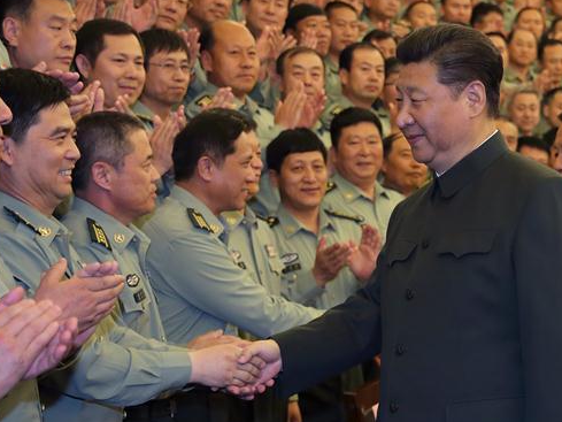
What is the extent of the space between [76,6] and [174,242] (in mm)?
1253

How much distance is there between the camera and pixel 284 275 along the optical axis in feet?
11.2

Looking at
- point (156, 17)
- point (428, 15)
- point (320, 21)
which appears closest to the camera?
point (156, 17)

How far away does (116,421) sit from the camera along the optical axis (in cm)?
239

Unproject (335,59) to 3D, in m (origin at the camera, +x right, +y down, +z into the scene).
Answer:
(0.27, -0.74, 5.61)

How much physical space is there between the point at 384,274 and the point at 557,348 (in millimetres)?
436

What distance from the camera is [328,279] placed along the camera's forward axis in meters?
3.33

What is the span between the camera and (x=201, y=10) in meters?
4.79

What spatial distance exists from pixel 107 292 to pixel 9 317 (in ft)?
1.11

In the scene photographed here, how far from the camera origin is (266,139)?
4085 mm

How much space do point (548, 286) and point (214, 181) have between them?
1.28 metres

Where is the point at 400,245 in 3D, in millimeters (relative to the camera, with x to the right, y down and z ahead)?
(229, 66, 2181)

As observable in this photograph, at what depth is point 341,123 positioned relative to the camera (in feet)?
13.1

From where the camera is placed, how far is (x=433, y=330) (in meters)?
2.01

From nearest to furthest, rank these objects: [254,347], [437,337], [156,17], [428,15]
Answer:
[437,337]
[254,347]
[156,17]
[428,15]

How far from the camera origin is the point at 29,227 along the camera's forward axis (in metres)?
2.31

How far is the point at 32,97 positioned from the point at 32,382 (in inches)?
24.0

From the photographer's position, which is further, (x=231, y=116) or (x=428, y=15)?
(x=428, y=15)

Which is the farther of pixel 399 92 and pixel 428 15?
pixel 428 15

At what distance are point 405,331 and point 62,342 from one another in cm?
64

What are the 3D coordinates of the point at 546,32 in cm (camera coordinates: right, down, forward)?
(184, -124, 784)

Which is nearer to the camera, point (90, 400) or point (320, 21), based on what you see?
point (90, 400)

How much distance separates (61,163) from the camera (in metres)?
2.33
